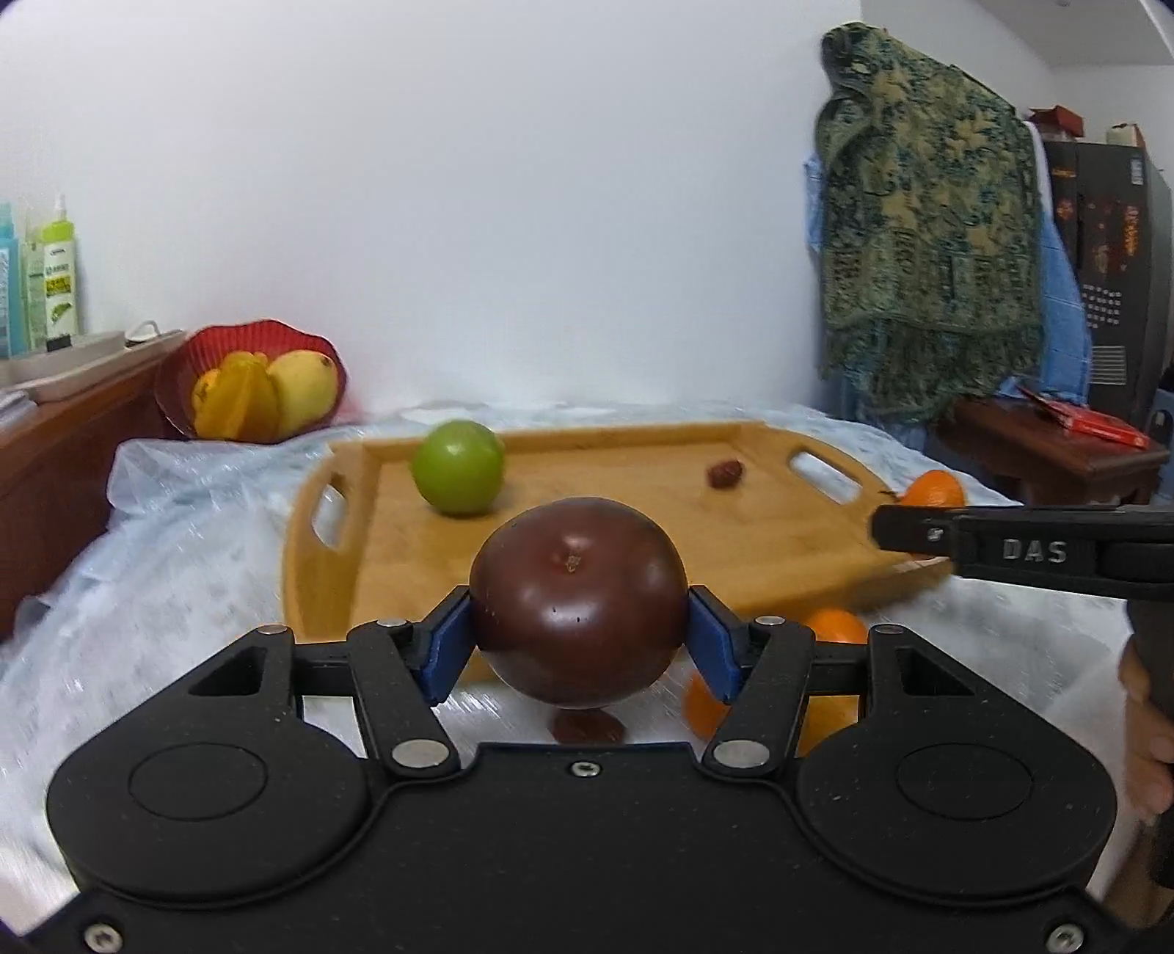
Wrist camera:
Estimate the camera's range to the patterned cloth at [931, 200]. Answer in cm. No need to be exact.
Roughly 69 cm.
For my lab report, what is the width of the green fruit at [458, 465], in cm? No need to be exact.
About 6 cm, judging by the image.
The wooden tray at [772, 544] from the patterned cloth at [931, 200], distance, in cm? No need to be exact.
Close to 75 cm.
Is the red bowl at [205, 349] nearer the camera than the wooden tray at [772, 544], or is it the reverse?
The wooden tray sits closer.
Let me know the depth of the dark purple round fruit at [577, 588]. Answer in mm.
Somewhere near 126 mm.
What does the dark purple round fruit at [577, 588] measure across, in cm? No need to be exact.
The dark purple round fruit at [577, 588]: about 5 cm.
